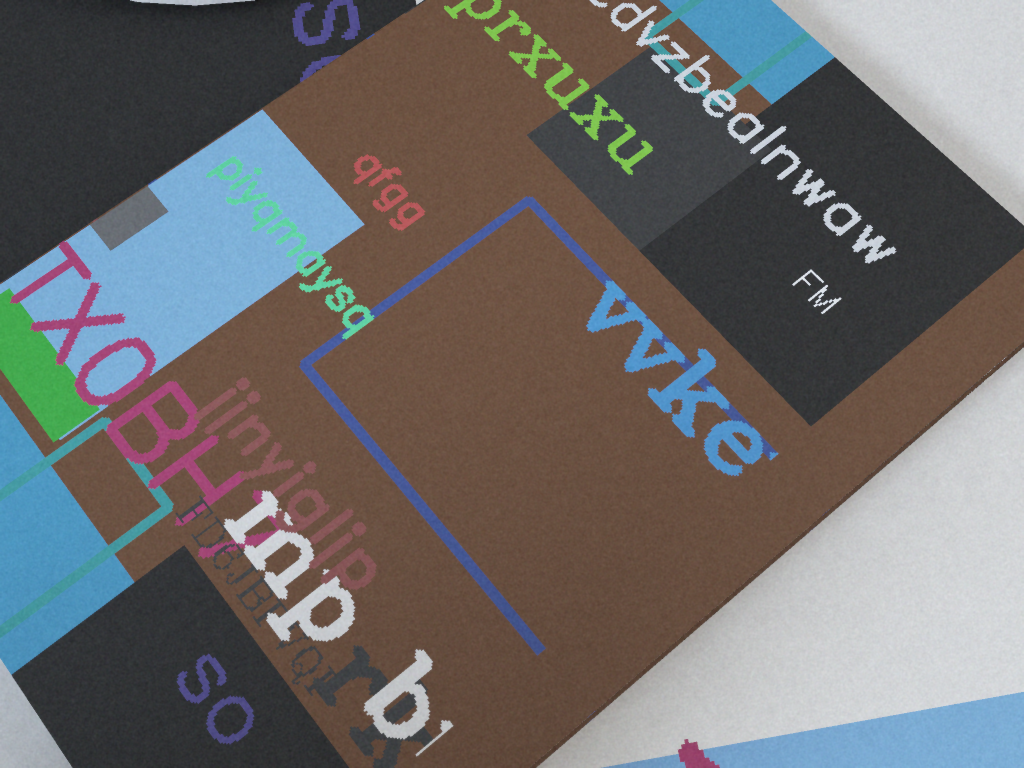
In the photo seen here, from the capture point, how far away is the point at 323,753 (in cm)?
20.0

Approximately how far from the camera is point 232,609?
20.8 cm

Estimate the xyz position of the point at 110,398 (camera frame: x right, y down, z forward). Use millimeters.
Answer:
(-71, 3, 223)

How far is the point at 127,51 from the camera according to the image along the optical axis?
0.868 ft

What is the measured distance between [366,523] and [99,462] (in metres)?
0.048

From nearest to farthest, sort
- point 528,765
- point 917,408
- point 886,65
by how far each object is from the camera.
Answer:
point 528,765 < point 917,408 < point 886,65

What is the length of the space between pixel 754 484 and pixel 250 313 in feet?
0.312

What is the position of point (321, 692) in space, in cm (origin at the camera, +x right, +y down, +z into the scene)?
(-3.1, 5.0, 20.3)

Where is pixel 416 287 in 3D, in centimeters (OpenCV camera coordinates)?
(-1.8, -1.8, 23.0)

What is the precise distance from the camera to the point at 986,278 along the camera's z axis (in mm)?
229

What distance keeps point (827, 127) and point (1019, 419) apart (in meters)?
0.066

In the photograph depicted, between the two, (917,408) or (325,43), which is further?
(325,43)

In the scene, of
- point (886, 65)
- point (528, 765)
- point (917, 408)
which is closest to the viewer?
point (528, 765)

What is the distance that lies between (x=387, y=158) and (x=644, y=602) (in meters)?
0.097

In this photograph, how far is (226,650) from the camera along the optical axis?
206 millimetres

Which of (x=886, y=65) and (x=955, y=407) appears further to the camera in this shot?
(x=886, y=65)

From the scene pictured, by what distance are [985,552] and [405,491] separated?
0.103 m

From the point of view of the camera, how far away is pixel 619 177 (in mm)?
238

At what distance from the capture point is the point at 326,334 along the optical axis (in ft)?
0.744

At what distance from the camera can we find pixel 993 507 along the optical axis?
0.735ft

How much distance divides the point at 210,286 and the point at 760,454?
10.4 cm

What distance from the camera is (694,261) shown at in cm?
23.1
